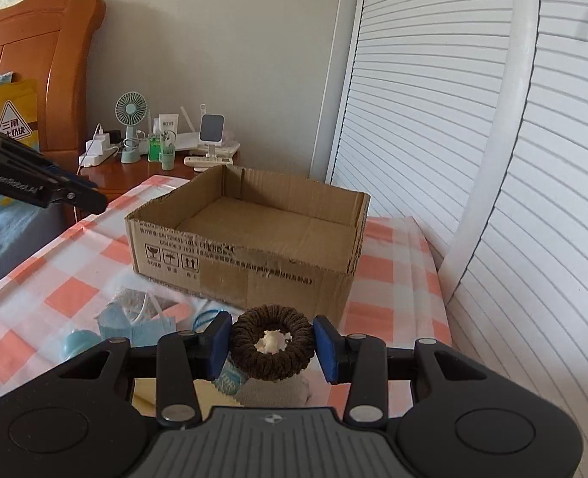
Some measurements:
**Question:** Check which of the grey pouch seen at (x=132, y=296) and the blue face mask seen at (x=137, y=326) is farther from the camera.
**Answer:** The grey pouch.

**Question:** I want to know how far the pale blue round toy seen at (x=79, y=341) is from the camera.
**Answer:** 207 mm.

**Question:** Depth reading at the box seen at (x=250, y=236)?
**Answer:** 445 mm.

